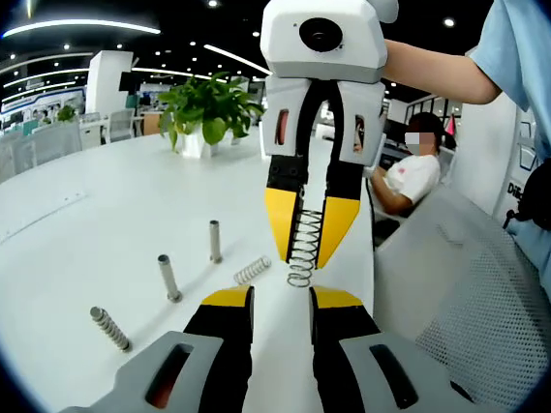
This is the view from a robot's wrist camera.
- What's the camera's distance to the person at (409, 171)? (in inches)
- 32.6 in.
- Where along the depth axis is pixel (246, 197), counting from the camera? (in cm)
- 42.9 cm.
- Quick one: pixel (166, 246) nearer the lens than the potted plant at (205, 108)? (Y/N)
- Y.
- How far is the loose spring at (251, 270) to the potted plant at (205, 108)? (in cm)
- 50.9 cm.
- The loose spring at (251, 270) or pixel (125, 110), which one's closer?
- The loose spring at (251, 270).
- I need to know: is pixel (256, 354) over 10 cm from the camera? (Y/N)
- Y.
